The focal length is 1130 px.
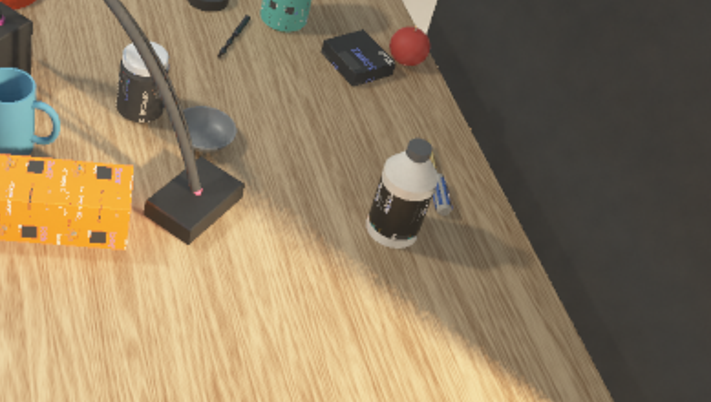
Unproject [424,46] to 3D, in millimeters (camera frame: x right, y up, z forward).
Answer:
(104, 233, 1703)

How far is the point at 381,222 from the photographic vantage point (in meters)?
1.441

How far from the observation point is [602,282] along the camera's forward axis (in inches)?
64.31

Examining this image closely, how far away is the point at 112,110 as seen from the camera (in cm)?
152.7

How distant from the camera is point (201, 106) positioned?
1.536m

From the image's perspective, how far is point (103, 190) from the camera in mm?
1323

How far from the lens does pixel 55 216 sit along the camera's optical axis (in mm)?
1309

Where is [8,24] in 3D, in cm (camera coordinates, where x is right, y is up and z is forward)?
(-45.7, 23.2, 145.2)

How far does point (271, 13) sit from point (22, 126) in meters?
0.471

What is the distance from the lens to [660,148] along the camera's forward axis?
58.33 inches

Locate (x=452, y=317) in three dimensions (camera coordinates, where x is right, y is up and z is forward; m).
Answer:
(0.117, -0.141, 1.404)

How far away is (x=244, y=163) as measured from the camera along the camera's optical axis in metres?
1.511

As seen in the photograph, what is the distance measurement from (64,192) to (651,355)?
79.3 cm

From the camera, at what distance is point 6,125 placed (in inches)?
53.98
